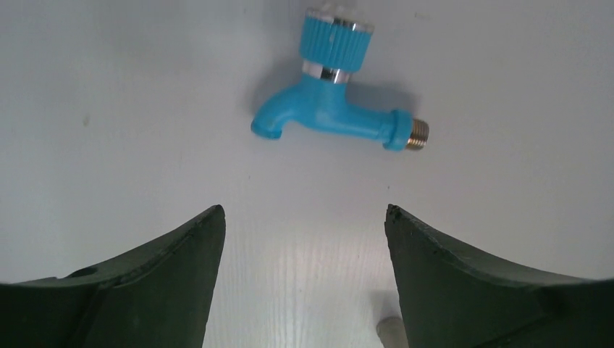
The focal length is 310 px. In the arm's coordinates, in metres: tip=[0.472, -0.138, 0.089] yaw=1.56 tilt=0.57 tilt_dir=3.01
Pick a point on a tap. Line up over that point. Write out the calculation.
Tap: at (312, 104)
Where the gripper would land: (298, 167)
Gap right in the picture ≈ 0.008 m
Gap up in the picture ≈ 0.046 m
Picture right, in the arm's axes = (cos(yaw), sin(yaw)) = (cos(1.56), sin(1.56)) = (0.011, 1.000)
Picture up, in the arm's axes = (-sin(yaw), cos(yaw)) = (-1.000, 0.011)
Move = gap right × picture right + gap up × picture up = 0.008 × (0.011, 1.000) + 0.046 × (-1.000, 0.011) = (-0.046, 0.009) m
Goal = tip + move = (0.472, -0.138) + (-0.046, 0.009) = (0.426, -0.129) m
Distance to move = √((-0.046)² + 0.009²) = 0.047 m
Already lined up (within 0.02 m)? 0.047 ≥ 0.02, so no
